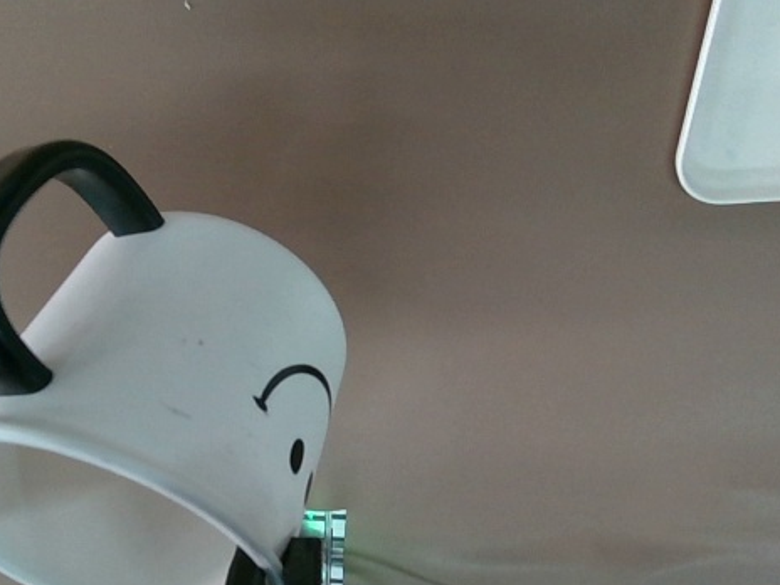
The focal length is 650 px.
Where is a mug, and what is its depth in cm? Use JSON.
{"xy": [135, 439], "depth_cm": 12.5}
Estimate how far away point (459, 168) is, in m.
0.398
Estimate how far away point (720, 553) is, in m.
0.628
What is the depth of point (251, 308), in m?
0.161
